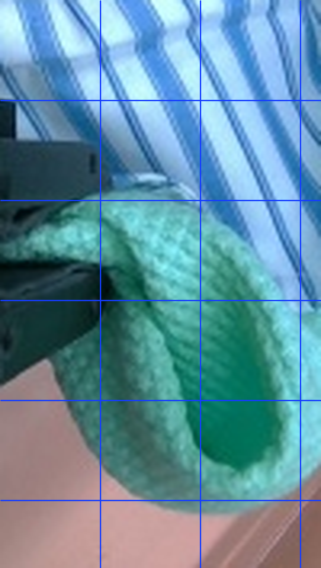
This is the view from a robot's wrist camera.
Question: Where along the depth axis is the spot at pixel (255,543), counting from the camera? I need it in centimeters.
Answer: Roughly 27.2 cm from the viewpoint.

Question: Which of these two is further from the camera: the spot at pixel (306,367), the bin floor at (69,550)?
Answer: The bin floor at (69,550), I'd say.

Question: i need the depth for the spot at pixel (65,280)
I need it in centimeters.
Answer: I'd say 8.7 cm.

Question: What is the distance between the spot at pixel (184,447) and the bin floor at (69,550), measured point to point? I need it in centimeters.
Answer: It comes to 15.0 cm.

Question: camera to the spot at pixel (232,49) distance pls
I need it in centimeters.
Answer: Roughly 10.3 cm.

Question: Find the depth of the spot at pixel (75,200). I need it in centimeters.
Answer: Maybe 9.2 cm.

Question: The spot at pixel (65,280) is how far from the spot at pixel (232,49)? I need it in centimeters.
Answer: 4.5 cm

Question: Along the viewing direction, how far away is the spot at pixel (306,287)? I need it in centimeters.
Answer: The camera is 10.4 cm from the spot at pixel (306,287).

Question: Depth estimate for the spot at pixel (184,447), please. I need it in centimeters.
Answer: Approximately 9.4 cm.

